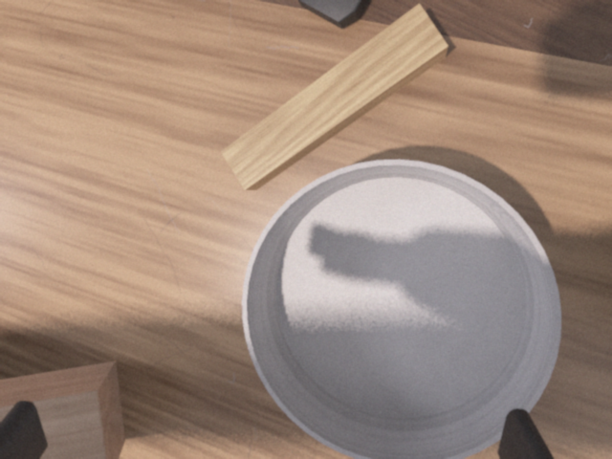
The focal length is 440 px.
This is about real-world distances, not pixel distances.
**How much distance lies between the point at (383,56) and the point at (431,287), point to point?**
about 91 mm

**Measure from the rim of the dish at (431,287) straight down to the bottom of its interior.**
about 27 mm

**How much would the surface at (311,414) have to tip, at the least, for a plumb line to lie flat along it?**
about 5°

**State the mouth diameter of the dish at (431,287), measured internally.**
about 105 mm

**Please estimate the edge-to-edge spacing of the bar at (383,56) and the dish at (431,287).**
about 18 mm

